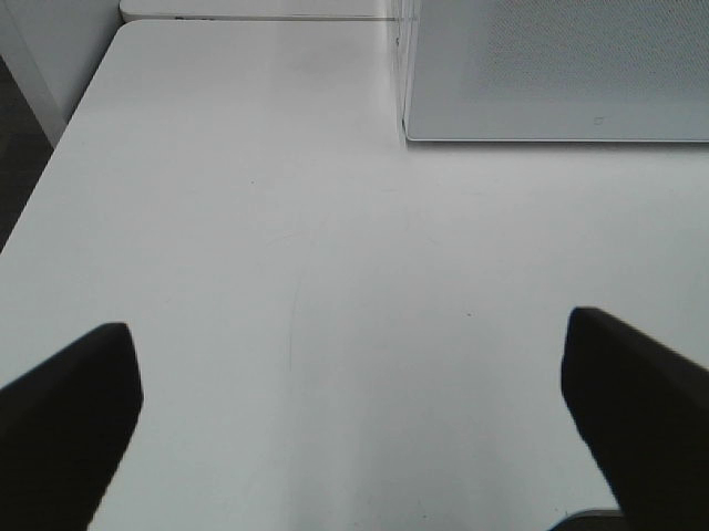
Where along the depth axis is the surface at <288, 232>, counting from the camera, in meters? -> 0.480 m.
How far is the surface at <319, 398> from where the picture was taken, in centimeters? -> 38.1 cm.
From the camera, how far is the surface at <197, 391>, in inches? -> 15.2 in.
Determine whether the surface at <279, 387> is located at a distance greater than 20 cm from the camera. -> Yes.
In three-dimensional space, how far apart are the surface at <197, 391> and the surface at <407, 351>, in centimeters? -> 15.2 cm.
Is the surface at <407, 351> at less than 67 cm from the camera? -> Yes.
